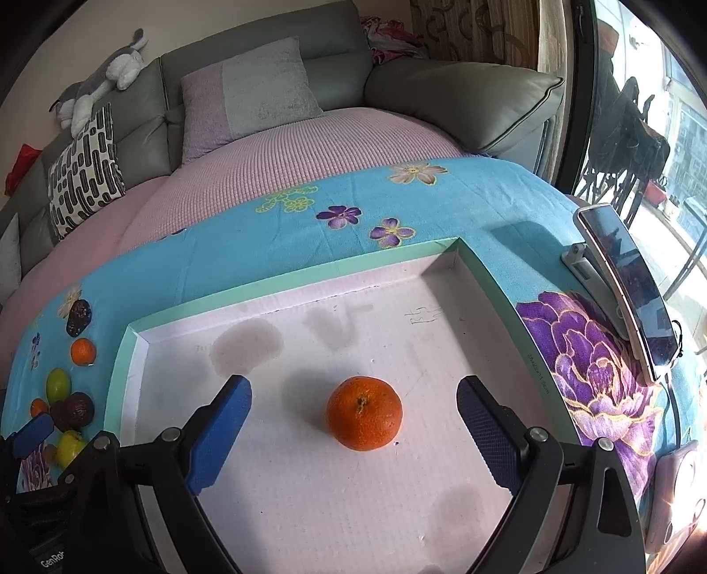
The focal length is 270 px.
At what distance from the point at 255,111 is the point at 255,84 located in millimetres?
93

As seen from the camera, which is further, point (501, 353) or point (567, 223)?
point (567, 223)

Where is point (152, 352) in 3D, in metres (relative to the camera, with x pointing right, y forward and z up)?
(-0.180, 0.194, -0.044)

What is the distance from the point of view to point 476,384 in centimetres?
9.5

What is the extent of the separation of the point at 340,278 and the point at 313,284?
2.1 cm

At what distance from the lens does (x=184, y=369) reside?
18.0 cm

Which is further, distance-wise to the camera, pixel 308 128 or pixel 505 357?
pixel 308 128

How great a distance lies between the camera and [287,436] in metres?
0.144

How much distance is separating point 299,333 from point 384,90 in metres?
0.778

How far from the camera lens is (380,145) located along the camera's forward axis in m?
0.405

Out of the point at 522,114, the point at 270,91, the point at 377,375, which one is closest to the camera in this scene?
the point at 377,375

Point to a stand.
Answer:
(598, 285)

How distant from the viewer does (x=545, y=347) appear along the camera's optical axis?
15.1 cm

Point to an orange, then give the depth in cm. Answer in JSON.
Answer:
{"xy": [364, 413], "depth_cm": 11.8}

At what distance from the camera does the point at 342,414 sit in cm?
12.1

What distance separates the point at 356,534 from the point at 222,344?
0.162 meters

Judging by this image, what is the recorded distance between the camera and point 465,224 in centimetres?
24.4

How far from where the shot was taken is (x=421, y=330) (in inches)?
7.00

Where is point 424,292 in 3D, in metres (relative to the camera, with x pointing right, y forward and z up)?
(0.055, 0.198, 0.009)
